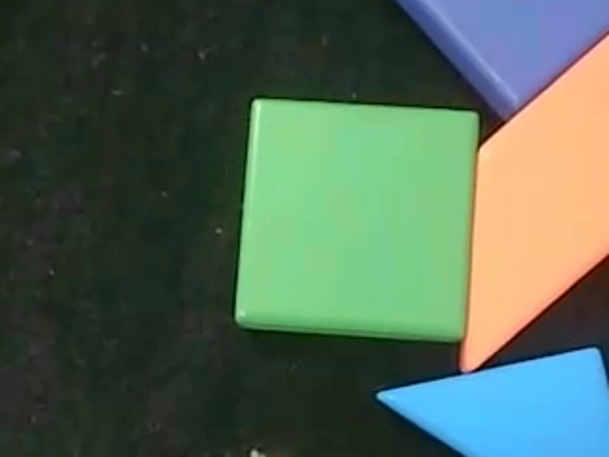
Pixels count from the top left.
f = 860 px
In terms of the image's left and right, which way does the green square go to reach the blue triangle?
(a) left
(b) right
b
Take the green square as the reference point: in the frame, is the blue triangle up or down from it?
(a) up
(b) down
b
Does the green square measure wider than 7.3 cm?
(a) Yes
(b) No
b
